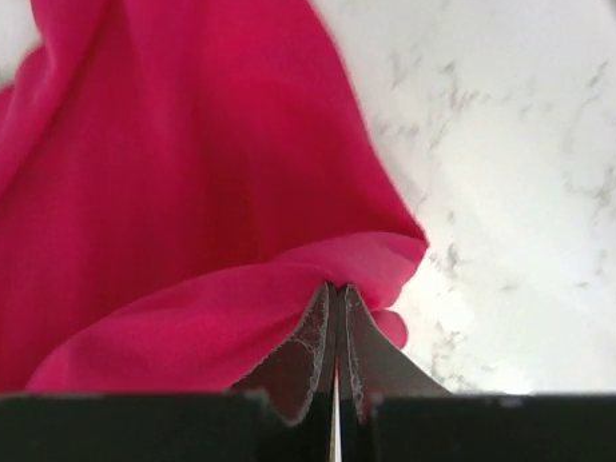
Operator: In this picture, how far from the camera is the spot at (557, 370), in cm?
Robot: From the viewpoint of this photo, the spot at (557, 370) is 30.5 cm away.
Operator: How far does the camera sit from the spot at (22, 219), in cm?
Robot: The camera is separated from the spot at (22, 219) by 24.8 cm.
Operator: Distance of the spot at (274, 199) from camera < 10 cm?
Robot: No
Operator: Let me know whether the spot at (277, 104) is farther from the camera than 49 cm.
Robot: No
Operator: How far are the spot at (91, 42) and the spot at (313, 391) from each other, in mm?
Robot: Measured in 3D, the distance from the spot at (91, 42) to the spot at (313, 391) is 212 mm.
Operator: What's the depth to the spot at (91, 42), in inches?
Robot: Along the camera's viewing axis, the spot at (91, 42) is 9.2 in out.
